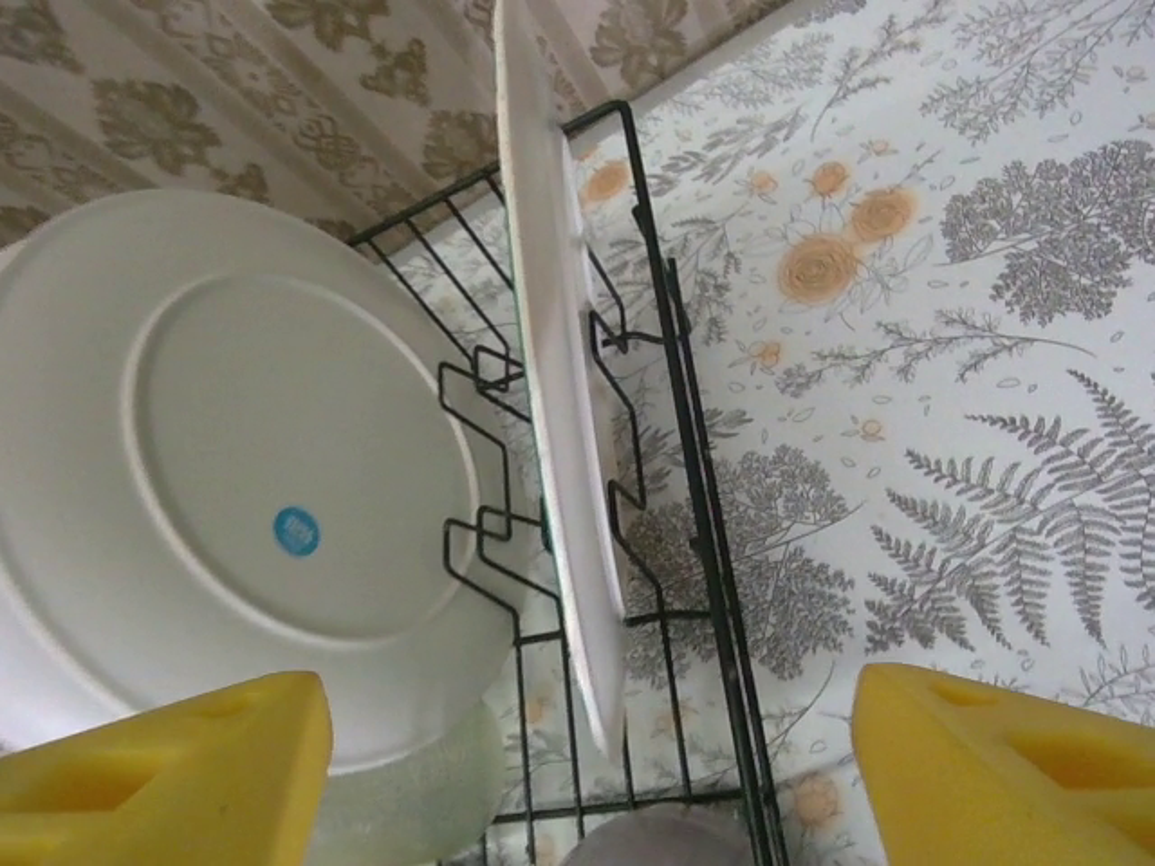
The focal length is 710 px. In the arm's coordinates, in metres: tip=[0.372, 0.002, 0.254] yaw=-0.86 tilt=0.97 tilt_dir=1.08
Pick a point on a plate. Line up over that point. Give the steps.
Plate: pixel (235, 460)
Spot straight below the gripper: (863, 736)
Gap right in the image ≈ -0.178 m
Gap up in the image ≈ 0.095 m
Image right, in the arm's axes = (cos(yaw), sin(yaw)) = (cos(-0.86), sin(-0.86)) = (0.652, -0.758)
Image up, in the arm's axes = (-sin(yaw), cos(yaw)) = (0.758, 0.652)
Move = gap right × image right + gap up × image up = -0.178 × (0.652, -0.758) + 0.095 × (0.758, 0.652) = (-0.044, 0.197) m
New position = tip + move = (0.372, 0.002) + (-0.044, 0.197) = (0.328, 0.199) m
Distance to move = √((-0.044)² + 0.197²) = 0.202 m
Lined up before moving (within 0.02 m)? 0.202 ≥ 0.02, so no
